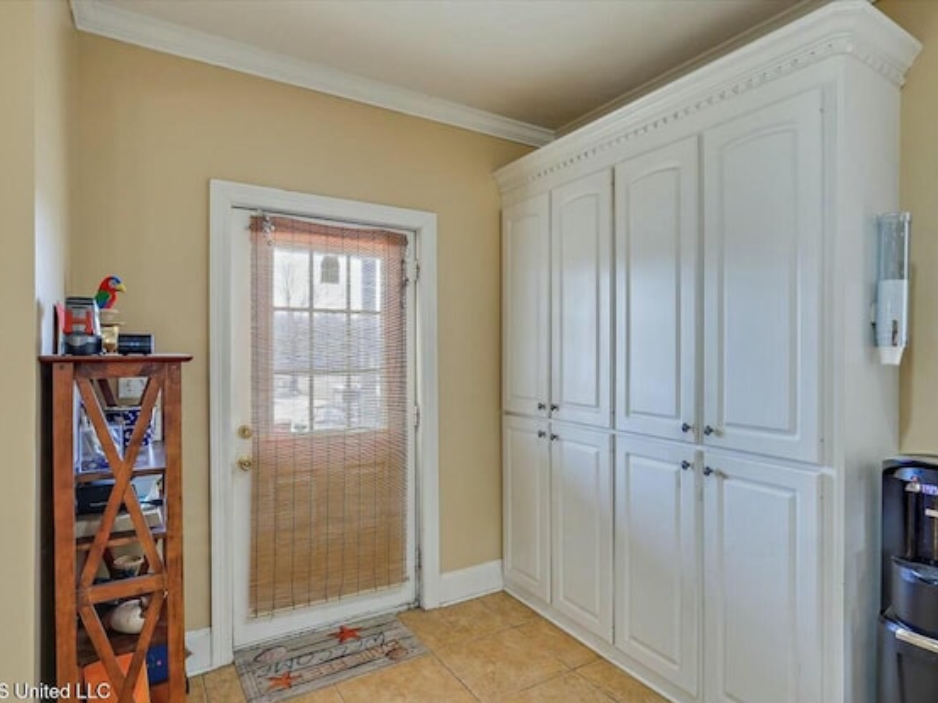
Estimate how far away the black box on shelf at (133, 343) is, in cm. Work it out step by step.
Endpoints: (117, 343), (154, 343)
Real size ~ 12.1 cm
Size in the image = 154 - 117 = 37 px
Focal length ~ 550 px
Distance = focal length * real size / size in the image = 550 * 12.1 / 37 = 179.9 cm
